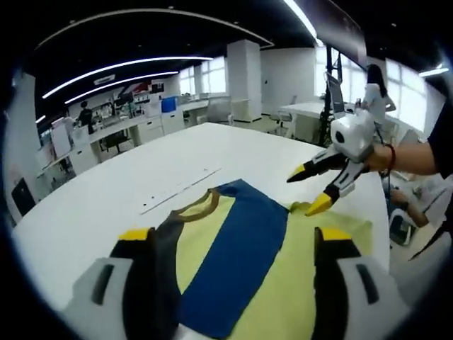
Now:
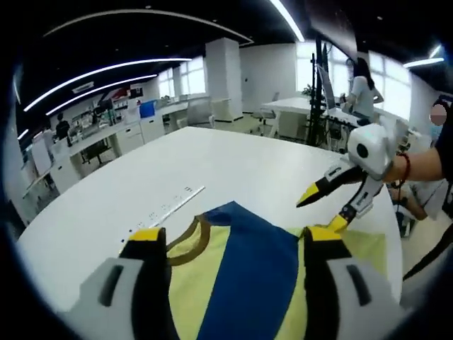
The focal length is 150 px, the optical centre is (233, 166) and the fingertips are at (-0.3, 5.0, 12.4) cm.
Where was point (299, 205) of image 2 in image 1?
[288, 180]
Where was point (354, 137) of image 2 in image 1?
[334, 126]
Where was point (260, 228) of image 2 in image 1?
[259, 200]
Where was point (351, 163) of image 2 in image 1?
[335, 150]
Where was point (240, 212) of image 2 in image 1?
[245, 187]
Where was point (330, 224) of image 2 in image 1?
[316, 200]
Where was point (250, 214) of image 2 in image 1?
[253, 189]
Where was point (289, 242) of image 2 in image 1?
[280, 213]
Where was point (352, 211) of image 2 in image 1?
[335, 190]
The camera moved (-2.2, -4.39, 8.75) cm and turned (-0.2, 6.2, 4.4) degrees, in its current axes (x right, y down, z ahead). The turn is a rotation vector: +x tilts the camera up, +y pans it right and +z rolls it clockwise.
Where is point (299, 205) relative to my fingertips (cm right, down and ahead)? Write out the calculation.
In image 1: (288, 180)
Lens distortion: too large to triangulate
Depth ≈ 21.6 cm
Right of the camera ≈ 10.5 cm
Down from the camera ≈ 6.1 cm
From the fingertips = (right, down, depth) − fingertips = (10.5, 6.1, 21.6) − (-0.3, 5.0, 12.4) = (10.8, 1.1, 9.2) cm
Between the fingers? no
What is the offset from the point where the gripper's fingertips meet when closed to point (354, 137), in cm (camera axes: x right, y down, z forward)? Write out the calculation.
In image 1: (334, 126)
Lens distortion: too large to triangulate
Depth ≈ 15.5 cm
Right of the camera ≈ 17.2 cm
Down from the camera ≈ -4.1 cm
From the fingertips = (right, down, depth) − fingertips = (17.2, -4.1, 15.5) − (-0.3, 5.0, 12.4) = (17.5, -9.1, 3.1) cm
Between the fingers? no
